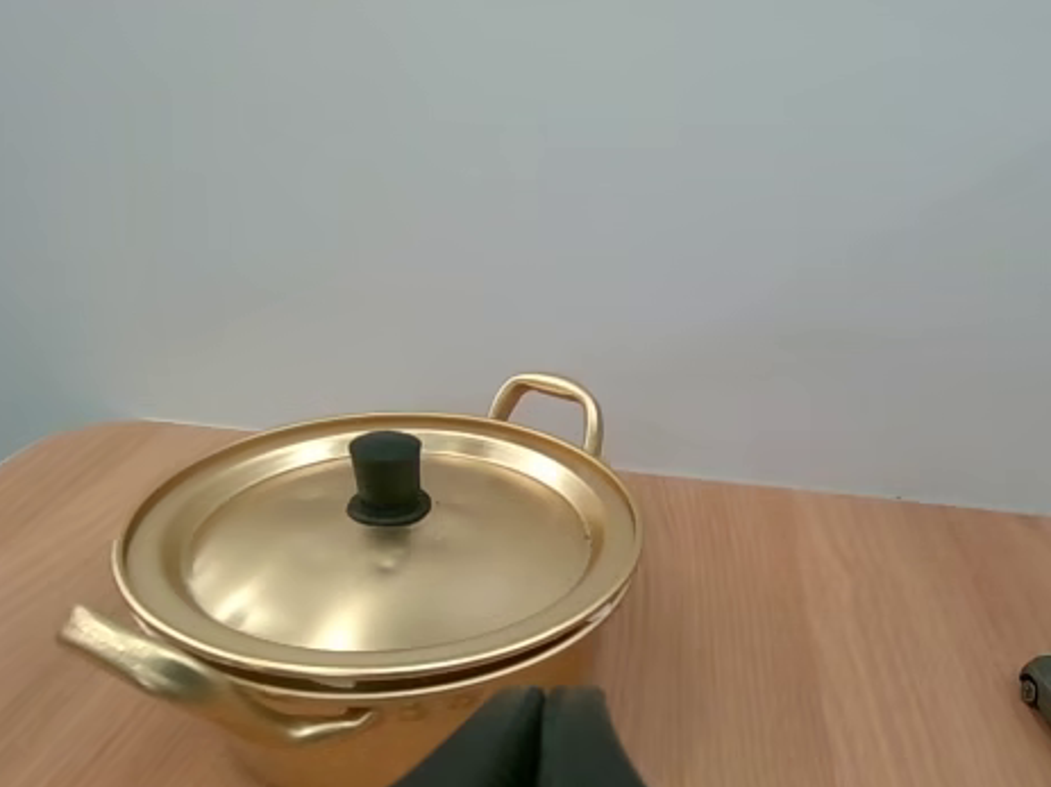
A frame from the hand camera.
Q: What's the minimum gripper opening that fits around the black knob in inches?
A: 0.8 inches
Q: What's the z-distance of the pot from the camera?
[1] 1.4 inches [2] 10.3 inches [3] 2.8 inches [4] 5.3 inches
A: 2
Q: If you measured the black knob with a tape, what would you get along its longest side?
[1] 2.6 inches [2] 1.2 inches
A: 2
